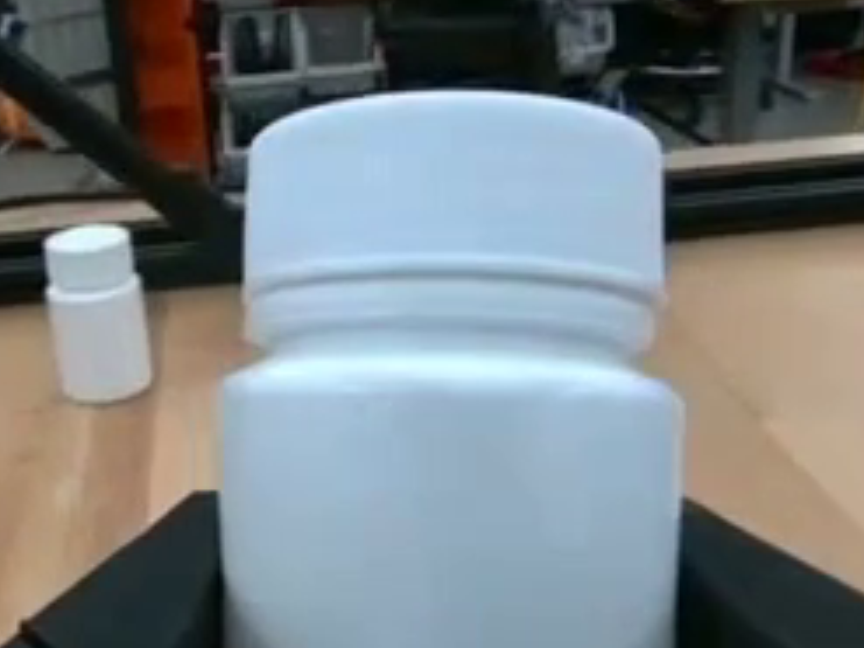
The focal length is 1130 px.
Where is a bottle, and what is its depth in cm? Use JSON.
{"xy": [452, 429], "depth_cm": 7.9}
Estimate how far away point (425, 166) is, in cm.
8.2
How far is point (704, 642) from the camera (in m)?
0.084
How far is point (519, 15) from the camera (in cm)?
56.6
